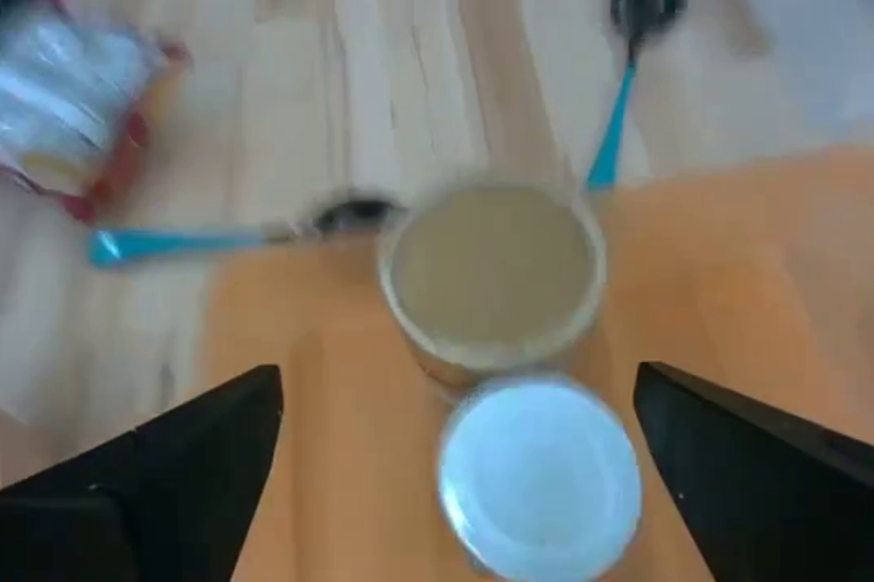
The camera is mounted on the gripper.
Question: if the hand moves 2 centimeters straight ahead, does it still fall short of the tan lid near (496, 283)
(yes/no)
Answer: yes

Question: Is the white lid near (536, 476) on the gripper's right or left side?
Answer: right

